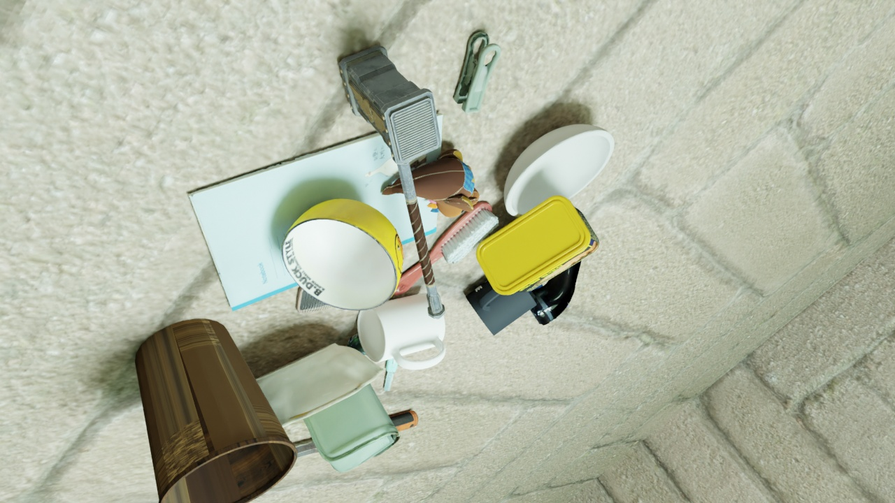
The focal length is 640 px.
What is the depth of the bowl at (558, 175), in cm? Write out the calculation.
Opposite edges: (504, 184), (614, 146)
True size ≈ 14.0 cm
Apparent size = sqrt((614 - 504)^2 + (184 - 146)^2) = 116 px
Distance from the camera = focal length * true size / apparent size = 640 * 14.0 / 116 = 77.2 cm
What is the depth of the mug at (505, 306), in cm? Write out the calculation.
Opposite edges: (484, 324), (529, 292)
True size ≈ 7.9 cm
Apparent size = sqrt((529 - 484)^2 + (324 - 292)^2) = 55 px
Distance from the camera = focal length * true size / apparent size = 640 * 7.9 / 55 = 91.9 cm
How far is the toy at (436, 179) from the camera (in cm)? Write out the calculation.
Opposite edges: (382, 194), (460, 153)
True size ≈ 9.5 cm
Apparent size = sqrt((460 - 382)^2 + (194 - 153)^2) = 88 px
Distance from the camera = focal length * true size / apparent size = 640 * 9.5 / 88 = 69.1 cm
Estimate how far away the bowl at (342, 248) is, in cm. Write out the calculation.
Opposite edges: (282, 254), (402, 254)
True size ≈ 11.9 cm
Apparent size = 402 - 282 = 120 px
Distance from the camera = focal length * true size / apparent size = 640 * 11.9 / 120 = 63.5 cm
